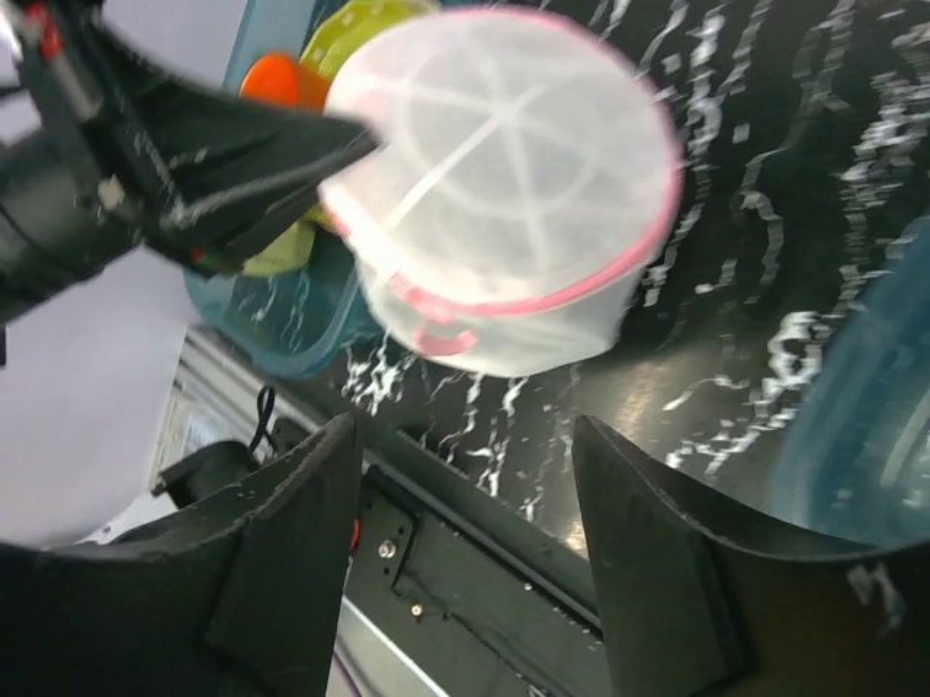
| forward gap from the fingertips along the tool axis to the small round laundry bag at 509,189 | 0.117 m |
